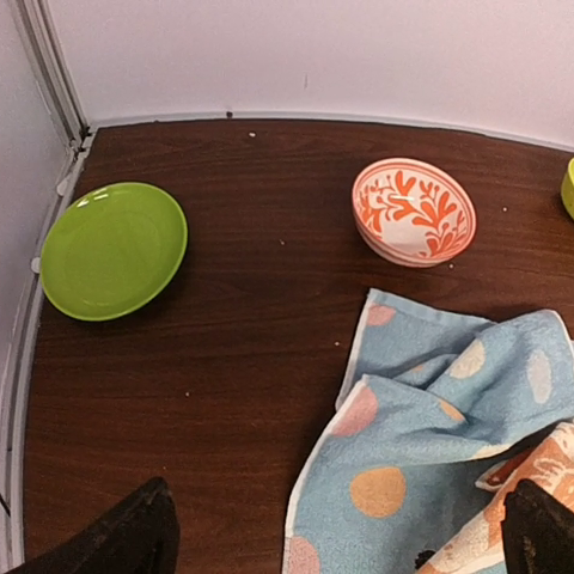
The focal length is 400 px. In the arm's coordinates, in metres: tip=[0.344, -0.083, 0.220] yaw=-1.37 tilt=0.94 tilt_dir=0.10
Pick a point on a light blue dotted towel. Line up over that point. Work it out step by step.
Light blue dotted towel: at (444, 389)
Spot straight below the gripper: (301, 503)
Error right in the image ≈ 0.107 m
Error up in the image ≈ 0.087 m
Image right, in the arm's axes = (cos(yaw), sin(yaw)) = (cos(-1.37), sin(-1.37)) = (0.199, -0.980)
Image up, in the arm's axes = (-sin(yaw), cos(yaw)) = (0.980, 0.199)
Move = error right · image right + error up · image up = 0.107 · (0.199, -0.980) + 0.087 · (0.980, 0.199) = (0.107, -0.088) m
Target = tip + move = (0.344, -0.083) + (0.107, -0.088) = (0.451, -0.171) m
Length of the move = √(0.107² + (-0.088)²) = 0.139 m
Lined up before moving (within 0.02 m)? 0.139 ≥ 0.02, so no
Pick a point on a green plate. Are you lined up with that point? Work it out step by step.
Green plate: at (115, 250)
Spot straight below the gripper: (301, 503)
Error right in the image ≈ -0.190 m
Error up in the image ≈ 0.205 m
Image right, in the arm's axes = (cos(yaw), sin(yaw)) = (cos(-1.37), sin(-1.37)) = (0.199, -0.980)
Image up, in the arm's axes = (-sin(yaw), cos(yaw)) = (0.980, 0.199)
Move = error right · image right + error up · image up = -0.190 · (0.199, -0.980) + 0.205 · (0.980, 0.199) = (0.163, 0.227) m
Target = tip + move = (0.344, -0.083) + (0.163, 0.227) = (0.507, 0.144) m
Length of the move = √(0.163² + 0.227²) = 0.279 m
Lined up (within 0.02 m)? 0.279 ≥ 0.02, so no
